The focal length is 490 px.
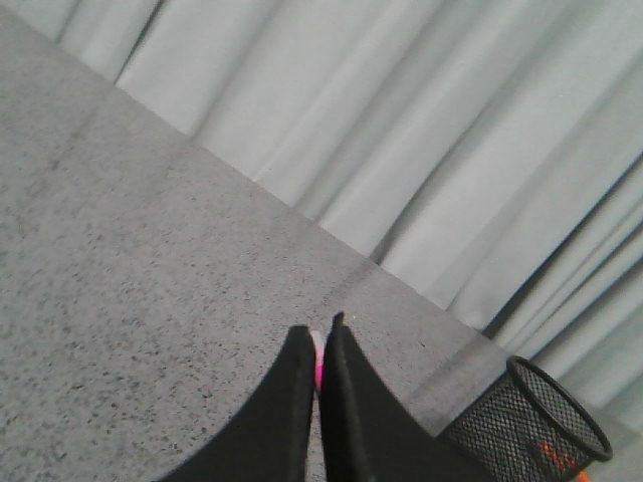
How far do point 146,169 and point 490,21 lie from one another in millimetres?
417

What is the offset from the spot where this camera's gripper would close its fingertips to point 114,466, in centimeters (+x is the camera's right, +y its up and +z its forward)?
(-8.8, -7.1, 9.7)

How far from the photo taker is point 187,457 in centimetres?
24.0

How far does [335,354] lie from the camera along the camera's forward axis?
0.096m

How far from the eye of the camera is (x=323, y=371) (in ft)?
0.341

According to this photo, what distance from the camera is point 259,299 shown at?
0.403m

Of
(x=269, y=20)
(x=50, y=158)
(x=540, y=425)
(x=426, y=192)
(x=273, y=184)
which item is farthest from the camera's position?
(x=426, y=192)

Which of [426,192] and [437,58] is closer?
[437,58]

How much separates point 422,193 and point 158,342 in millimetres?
490

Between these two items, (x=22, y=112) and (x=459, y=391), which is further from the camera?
(x=459, y=391)

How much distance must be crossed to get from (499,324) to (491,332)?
19 millimetres

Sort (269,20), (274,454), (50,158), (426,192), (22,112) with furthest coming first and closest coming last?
(426,192)
(269,20)
(22,112)
(50,158)
(274,454)

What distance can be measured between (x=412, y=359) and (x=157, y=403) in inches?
12.49

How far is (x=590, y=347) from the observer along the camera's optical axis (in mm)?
812

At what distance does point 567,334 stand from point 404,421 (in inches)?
33.68

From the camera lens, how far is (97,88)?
53.6 centimetres

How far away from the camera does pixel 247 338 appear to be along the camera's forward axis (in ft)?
1.145

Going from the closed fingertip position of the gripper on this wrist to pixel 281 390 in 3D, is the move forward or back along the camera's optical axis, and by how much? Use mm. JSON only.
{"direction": "back", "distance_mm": 34}

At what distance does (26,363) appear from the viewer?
22.5 cm

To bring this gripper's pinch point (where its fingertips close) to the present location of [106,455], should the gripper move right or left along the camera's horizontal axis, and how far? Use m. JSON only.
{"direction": "left", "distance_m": 0.092}

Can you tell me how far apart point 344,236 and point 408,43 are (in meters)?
0.259

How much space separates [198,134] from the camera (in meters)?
0.625

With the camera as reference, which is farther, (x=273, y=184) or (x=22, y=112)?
(x=273, y=184)

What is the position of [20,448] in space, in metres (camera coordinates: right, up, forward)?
(-0.117, -0.088, 0.194)

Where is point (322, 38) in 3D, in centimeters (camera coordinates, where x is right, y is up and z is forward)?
(0.0, 21.4, 58.3)

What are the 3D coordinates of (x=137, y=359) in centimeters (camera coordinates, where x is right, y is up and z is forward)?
(-9.9, -7.5, 26.8)

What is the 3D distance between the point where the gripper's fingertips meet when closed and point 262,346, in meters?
0.247
